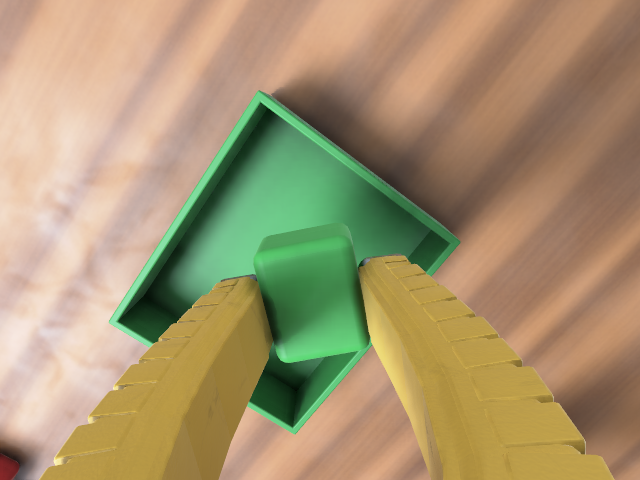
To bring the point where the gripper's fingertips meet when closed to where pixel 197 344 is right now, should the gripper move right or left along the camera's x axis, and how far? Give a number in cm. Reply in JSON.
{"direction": "left", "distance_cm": 3.2}

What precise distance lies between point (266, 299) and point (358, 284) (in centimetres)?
3.5

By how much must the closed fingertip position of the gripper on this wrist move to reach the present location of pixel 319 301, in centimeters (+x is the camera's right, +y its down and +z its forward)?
(0.2, -0.2, -1.2)

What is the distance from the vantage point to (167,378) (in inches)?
4.01

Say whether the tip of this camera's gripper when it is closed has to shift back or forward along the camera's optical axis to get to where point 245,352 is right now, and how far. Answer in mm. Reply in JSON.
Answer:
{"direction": "back", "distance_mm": 33}

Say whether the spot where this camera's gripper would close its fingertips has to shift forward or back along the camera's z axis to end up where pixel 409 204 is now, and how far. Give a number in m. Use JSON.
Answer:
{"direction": "forward", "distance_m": 0.029}

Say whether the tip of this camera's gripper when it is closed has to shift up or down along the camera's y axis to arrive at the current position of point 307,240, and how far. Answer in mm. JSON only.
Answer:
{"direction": "up", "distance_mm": 25}

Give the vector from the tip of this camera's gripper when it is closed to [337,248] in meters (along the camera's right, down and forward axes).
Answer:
(0.008, -0.022, -0.018)

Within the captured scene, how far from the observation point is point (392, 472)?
28.5 centimetres

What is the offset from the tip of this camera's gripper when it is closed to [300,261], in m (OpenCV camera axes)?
(-0.005, -0.017, -0.017)

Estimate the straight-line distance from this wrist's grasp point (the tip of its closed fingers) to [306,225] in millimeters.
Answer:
73

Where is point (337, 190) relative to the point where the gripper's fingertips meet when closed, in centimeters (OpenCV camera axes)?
(1.1, -5.2, 5.9)

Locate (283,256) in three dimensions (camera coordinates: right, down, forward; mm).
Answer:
(-13, 6, 150)

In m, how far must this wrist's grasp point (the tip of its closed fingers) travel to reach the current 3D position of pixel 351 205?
0.078

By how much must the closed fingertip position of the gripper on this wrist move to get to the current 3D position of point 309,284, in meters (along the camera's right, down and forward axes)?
(-0.002, -0.009, -0.014)

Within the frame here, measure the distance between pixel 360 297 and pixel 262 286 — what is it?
3.7 cm

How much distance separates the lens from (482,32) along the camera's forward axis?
208mm

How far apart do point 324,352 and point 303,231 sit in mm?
48

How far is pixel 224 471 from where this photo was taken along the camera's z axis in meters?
0.286

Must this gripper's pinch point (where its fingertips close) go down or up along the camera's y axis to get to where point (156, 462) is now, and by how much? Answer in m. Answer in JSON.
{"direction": "down", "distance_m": 0.017}
